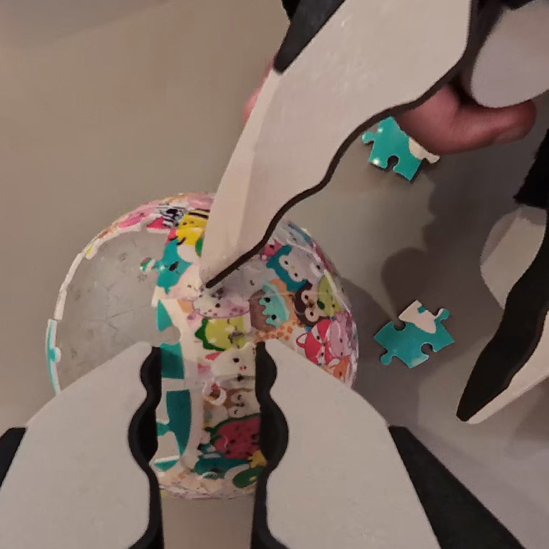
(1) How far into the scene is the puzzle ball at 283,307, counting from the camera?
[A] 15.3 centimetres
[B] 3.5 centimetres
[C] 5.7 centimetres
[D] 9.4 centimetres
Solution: [A]
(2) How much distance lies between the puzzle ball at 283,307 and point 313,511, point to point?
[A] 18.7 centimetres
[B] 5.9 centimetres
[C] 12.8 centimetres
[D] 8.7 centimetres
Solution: [D]
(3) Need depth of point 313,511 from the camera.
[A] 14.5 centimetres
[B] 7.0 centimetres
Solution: [B]
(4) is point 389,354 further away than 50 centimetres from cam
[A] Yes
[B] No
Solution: [B]
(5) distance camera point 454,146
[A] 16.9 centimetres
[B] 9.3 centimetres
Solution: [A]
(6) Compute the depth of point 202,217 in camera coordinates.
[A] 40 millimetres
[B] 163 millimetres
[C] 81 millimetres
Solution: [B]
